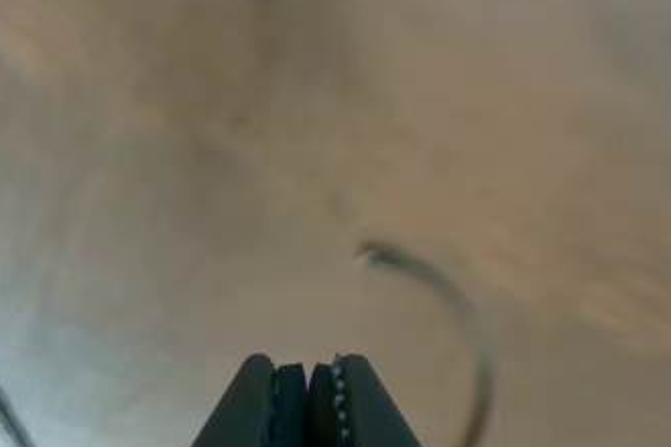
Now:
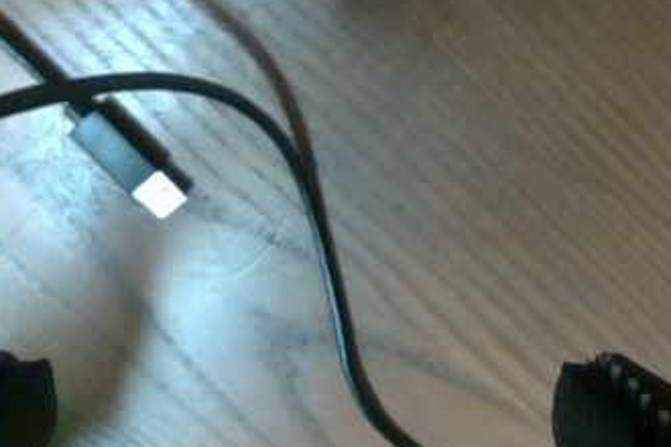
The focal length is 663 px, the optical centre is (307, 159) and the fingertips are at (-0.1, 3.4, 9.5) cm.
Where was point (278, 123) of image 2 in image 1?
out of view
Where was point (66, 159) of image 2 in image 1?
out of view
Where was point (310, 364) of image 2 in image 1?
out of view
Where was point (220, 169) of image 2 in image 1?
out of view
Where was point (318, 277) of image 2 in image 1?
out of view
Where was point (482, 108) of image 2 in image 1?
[99, 330]
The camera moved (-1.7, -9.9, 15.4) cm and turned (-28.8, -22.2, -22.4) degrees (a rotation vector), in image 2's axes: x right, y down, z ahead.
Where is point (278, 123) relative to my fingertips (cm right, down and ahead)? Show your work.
Same point in image 1: out of view, so can't triangulate
Depth ≈ 20.1 cm
Right of the camera = (x − centre x) × depth ÷ focal length = (278 − 307) × 20.1 ÷ 663 = -0.9 cm
Down from the camera = (y − centre y) × depth ÷ focal length = (123 − 159) × 20.1 ÷ 663 = -1.1 cm
From the fingertips = (right, down, depth) − fingertips = (-0.9, -1.1, 20.1) − (-0.1, 3.4, 9.5) = (-0.8, -4.5, 10.6) cm
Between the fingers? no
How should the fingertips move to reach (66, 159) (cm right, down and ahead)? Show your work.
Same point in image 1: out of view, so can't triangulate
Depth ≈ 21.2 cm
Right of the camera = (x − centre x) × depth ÷ focal length = (66 − 307) × 21.2 ÷ 663 = -7.7 cm
Down from the camera = (y − centre y) × depth ÷ focal length = (159 − 159) × 21.2 ÷ 663 = 0.0 cm
From the fingertips = (right, down, depth) − fingertips = (-7.7, 0.0, 21.2) − (-0.1, 3.4, 9.5) = (-7.6, -3.4, 11.7) cm
Between the fingers? no
